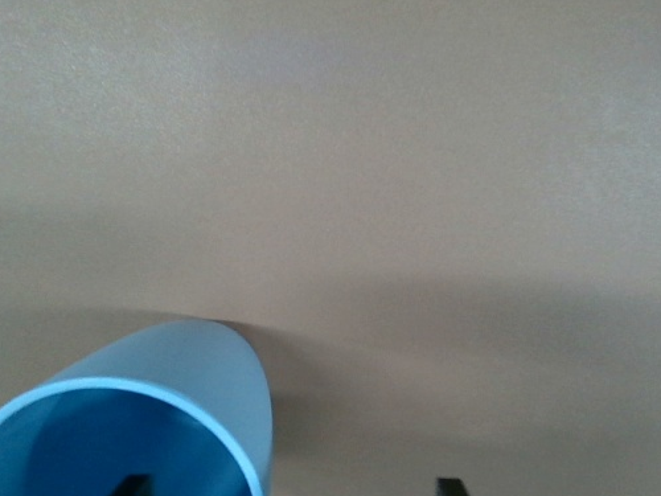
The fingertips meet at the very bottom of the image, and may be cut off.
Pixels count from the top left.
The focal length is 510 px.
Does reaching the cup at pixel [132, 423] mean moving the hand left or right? left
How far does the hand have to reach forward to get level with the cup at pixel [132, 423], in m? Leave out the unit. 0.053
